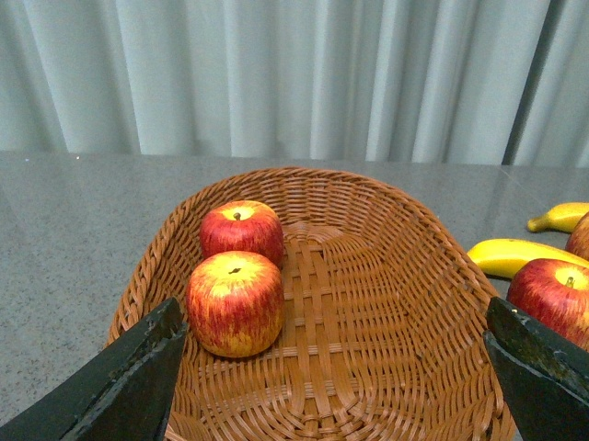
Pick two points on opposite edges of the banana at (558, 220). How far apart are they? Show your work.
Actual size: about 3.1 cm
Edge pixels: (558, 205), (558, 230)
Apparent size = 230 - 205 = 25 px
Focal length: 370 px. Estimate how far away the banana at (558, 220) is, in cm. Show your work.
Depth = focal length * actual size / apparent size = 370 * 3.1 / 25 = 45.9 cm
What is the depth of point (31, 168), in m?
0.592
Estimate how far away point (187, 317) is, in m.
0.271
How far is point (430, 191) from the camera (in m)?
0.541
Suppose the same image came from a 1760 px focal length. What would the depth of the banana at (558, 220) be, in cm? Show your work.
Depth = focal length * actual size / apparent size = 1760 * 3.1 / 25 = 218.2 cm
